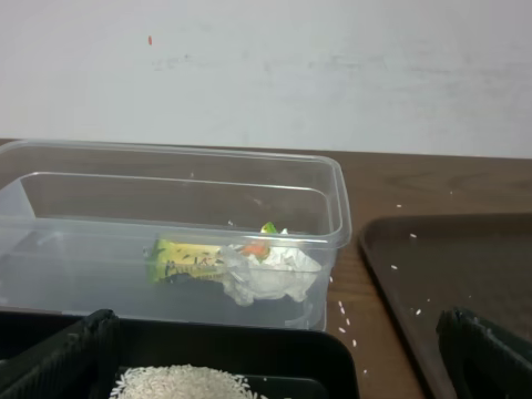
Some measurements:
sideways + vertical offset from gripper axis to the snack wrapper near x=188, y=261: 6.2 cm left / 7.6 cm down
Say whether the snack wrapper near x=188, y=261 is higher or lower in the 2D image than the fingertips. Higher
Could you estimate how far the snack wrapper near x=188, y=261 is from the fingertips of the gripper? About 16.7 cm
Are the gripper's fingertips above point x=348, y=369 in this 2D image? Yes
